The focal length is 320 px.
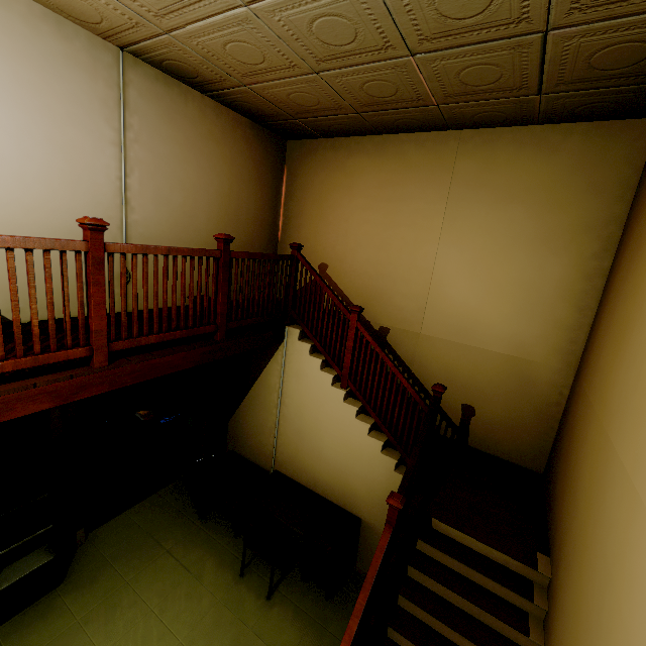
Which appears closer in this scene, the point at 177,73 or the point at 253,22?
the point at 253,22

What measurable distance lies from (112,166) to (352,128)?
318cm

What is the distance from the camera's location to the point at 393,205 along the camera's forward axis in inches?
192

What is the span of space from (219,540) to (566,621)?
3931 mm

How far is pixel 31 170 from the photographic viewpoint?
9.74ft

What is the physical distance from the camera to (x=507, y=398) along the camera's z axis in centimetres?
441

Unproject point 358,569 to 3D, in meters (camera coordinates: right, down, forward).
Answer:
(0.47, 3.25, 4.26)

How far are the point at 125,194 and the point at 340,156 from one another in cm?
319

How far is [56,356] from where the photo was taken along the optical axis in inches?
86.2

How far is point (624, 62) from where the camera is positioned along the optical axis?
8.39 feet

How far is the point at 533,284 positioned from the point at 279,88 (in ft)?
12.8

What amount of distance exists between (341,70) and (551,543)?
5.07 m

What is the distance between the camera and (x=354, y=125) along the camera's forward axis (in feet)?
15.1

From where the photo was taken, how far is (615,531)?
1958 millimetres

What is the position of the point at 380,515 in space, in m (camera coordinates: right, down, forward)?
(0.70, 2.36, 3.97)

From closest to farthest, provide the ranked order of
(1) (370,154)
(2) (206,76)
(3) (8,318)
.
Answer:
(3) (8,318) → (2) (206,76) → (1) (370,154)

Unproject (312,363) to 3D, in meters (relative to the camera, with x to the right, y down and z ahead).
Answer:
(-0.14, 0.53, 4.20)

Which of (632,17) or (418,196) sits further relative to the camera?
(418,196)

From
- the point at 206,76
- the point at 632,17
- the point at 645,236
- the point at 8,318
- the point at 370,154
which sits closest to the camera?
the point at 632,17

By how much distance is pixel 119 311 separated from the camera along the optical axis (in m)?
3.92

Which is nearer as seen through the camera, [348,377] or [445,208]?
[348,377]

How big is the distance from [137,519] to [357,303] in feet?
15.0

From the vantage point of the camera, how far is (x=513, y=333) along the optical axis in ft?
14.0
